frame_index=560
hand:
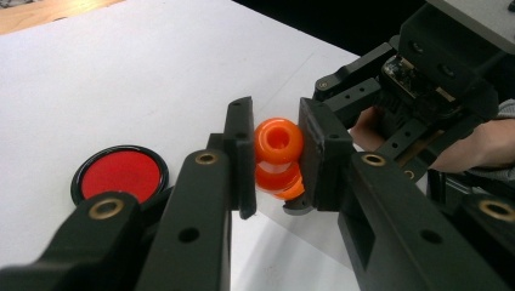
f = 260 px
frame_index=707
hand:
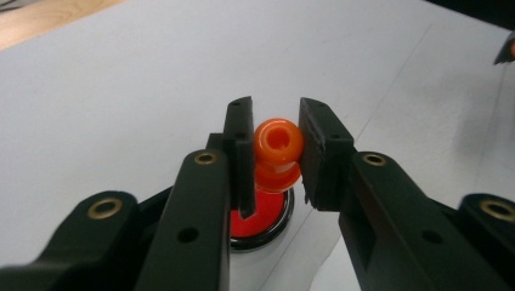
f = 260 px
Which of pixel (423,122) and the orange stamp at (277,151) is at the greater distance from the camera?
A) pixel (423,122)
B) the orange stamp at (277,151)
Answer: A
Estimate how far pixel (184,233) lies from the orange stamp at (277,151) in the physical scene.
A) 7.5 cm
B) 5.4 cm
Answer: B
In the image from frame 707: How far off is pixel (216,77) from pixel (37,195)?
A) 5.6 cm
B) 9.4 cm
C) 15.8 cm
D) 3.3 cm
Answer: C
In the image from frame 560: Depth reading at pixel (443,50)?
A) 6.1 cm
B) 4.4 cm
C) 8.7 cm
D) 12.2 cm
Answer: D
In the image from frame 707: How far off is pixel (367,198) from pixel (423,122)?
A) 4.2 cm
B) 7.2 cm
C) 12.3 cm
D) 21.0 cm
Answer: D
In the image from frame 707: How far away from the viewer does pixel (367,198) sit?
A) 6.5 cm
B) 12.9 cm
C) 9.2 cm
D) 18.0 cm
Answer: A
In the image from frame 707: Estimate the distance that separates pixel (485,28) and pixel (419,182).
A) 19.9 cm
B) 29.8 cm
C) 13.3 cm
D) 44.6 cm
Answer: B
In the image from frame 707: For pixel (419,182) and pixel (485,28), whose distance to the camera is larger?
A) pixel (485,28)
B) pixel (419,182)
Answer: A
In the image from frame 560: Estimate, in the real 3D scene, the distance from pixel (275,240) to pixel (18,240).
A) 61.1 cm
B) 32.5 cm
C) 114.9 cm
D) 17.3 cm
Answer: D
